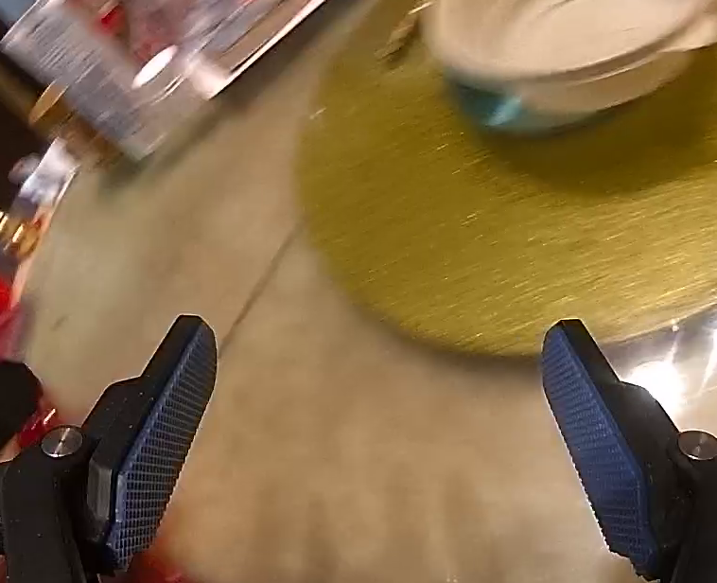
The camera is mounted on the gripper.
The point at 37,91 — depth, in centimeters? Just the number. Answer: 154
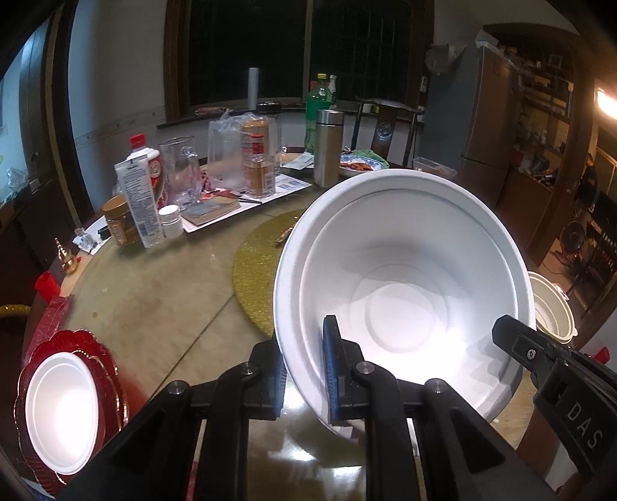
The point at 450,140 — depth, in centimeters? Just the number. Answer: 120
